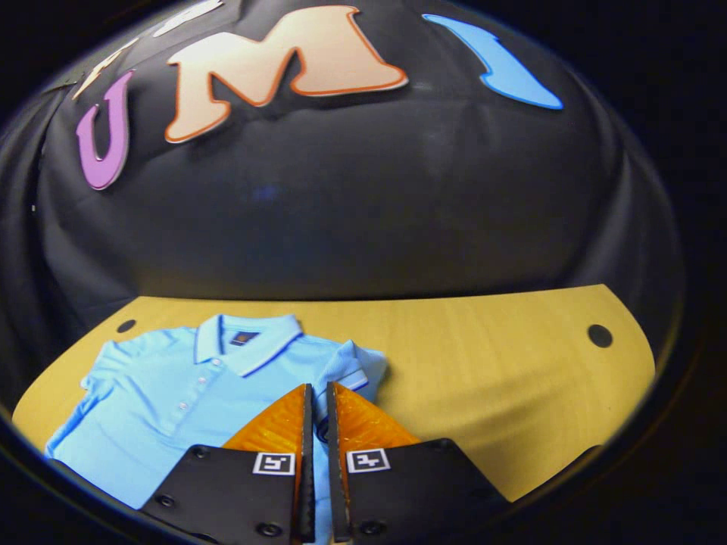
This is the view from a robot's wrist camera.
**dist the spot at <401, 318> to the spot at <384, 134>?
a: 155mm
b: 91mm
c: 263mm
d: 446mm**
c

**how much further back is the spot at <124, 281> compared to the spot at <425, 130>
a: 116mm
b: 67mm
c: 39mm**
a

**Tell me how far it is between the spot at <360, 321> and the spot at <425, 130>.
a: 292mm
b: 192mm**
a

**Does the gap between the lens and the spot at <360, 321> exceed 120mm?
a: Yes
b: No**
a

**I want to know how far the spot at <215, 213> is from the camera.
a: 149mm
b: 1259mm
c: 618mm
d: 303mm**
d

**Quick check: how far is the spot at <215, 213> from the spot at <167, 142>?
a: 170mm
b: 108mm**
a

